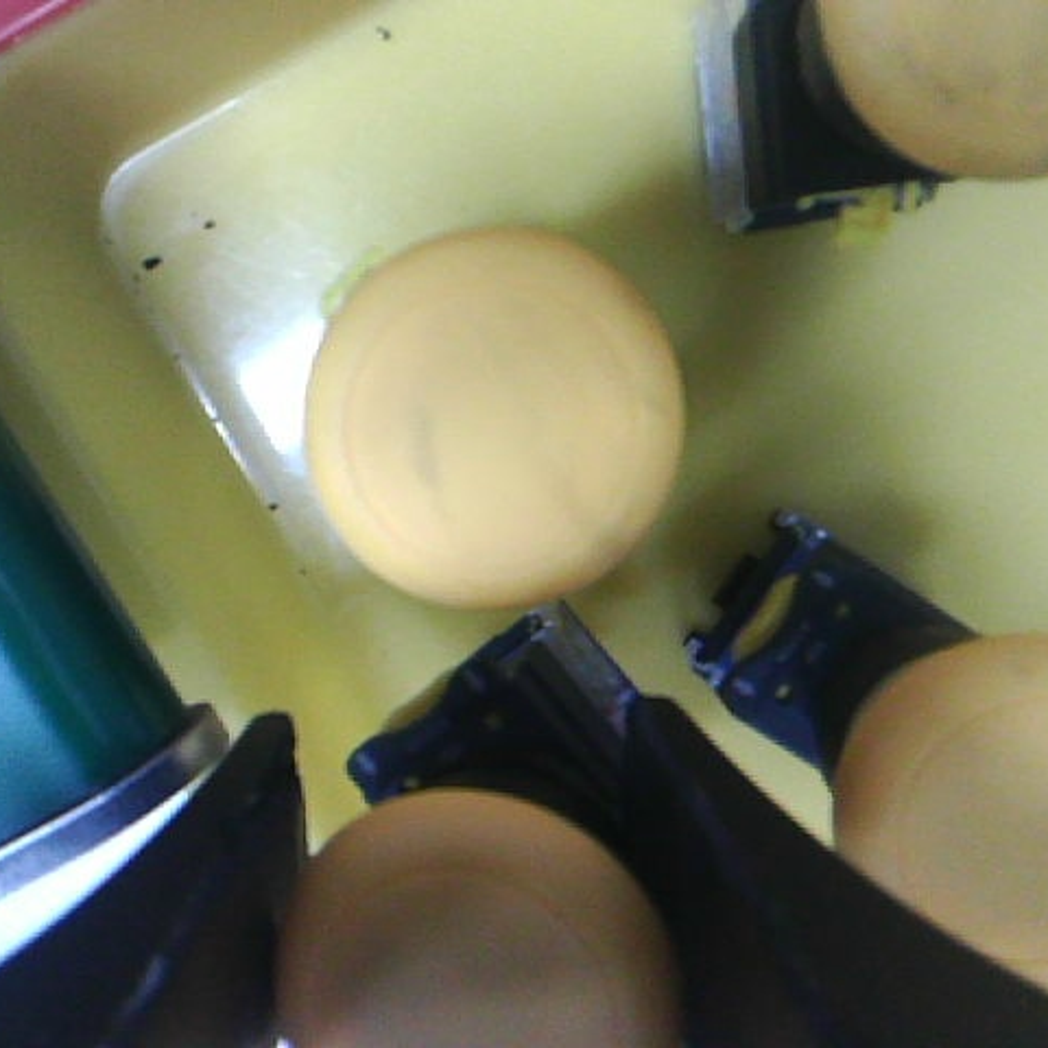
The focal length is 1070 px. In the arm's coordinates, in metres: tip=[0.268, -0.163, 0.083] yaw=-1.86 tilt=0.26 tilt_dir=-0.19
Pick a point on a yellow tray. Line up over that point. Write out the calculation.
Yellow tray: at (134, 206)
Spot straight below the gripper: (481, 793)
Error right in the image ≈ -0.055 m
Error up in the image ≈ 0.074 m
Image right, in the arm's axes = (cos(yaw), sin(yaw)) = (cos(-1.86), sin(-1.86)) = (-0.285, -0.958)
Image up, in the arm's axes = (-sin(yaw), cos(yaw)) = (0.958, -0.285)
Move = error right × image right + error up × image up = -0.055 × (-0.285, -0.958) + 0.074 × (0.958, -0.285) = (0.087, 0.032) m
Target = tip + move = (0.268, -0.163) + (0.087, 0.032) = (0.355, -0.131) m
Distance to move = √(0.087² + 0.032²) = 0.093 m
Already lined up (within 0.02 m)? 0.093 ≥ 0.02, so no
